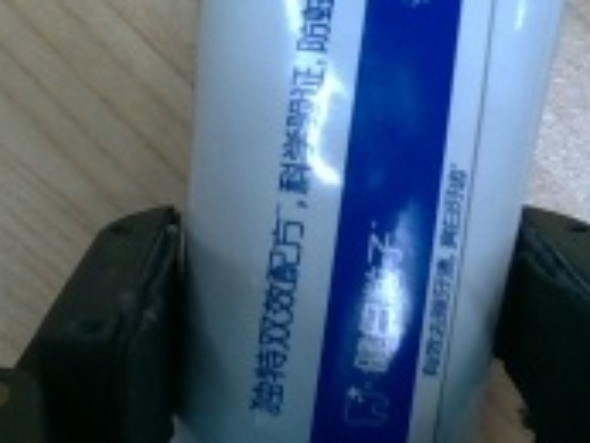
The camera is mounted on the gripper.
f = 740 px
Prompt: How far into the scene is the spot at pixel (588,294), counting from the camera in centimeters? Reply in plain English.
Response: In camera coordinates, the spot at pixel (588,294) has a depth of 7.4 centimeters.

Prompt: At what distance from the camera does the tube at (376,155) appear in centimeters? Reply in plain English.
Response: The tube at (376,155) sits 7.5 centimeters from the camera.

